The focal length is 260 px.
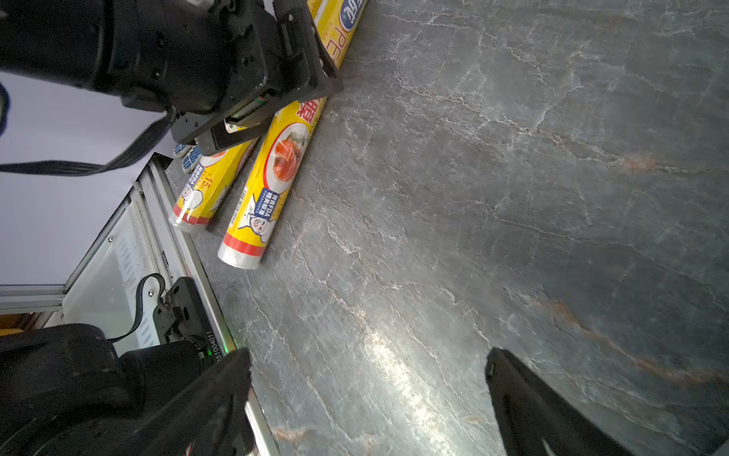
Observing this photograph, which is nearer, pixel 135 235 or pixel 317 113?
pixel 317 113

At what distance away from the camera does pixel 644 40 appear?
170mm

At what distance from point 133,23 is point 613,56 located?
27.9 centimetres

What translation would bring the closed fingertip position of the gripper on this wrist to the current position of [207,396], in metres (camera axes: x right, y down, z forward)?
(-0.046, -0.004, -0.021)

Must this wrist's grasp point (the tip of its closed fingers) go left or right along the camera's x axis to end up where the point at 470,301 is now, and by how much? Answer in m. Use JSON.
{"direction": "right", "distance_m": 0.075}

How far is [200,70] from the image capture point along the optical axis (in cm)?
13.5

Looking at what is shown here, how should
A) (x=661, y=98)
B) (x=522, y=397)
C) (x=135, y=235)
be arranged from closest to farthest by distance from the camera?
(x=522, y=397) < (x=661, y=98) < (x=135, y=235)

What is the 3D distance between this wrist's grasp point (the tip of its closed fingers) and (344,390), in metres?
0.138

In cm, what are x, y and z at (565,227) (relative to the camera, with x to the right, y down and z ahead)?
(13.3, 0.3, 16.9)

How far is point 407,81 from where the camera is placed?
0.237 metres

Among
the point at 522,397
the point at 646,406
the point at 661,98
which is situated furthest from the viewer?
the point at 661,98

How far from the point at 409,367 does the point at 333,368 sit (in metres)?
0.065

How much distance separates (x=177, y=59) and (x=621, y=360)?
0.281m

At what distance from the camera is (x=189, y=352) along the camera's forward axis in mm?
257

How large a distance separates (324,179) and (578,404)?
0.240m

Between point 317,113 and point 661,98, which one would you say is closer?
point 661,98

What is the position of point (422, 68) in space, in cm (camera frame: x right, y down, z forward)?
(5.3, -13.2, 23.4)

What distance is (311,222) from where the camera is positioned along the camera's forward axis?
9.89 inches

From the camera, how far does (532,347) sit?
16.4 cm

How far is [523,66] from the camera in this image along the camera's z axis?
0.651ft

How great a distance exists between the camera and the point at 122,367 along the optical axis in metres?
0.222

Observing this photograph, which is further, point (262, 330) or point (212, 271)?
point (212, 271)

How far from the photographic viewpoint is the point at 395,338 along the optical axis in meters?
0.199

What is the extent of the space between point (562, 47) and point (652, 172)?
103mm

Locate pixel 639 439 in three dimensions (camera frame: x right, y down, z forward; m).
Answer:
(0.148, 0.109, 0.137)

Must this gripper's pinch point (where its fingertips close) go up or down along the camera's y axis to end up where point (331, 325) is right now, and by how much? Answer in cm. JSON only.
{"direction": "down", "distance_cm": 3.2}

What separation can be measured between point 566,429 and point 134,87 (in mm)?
197
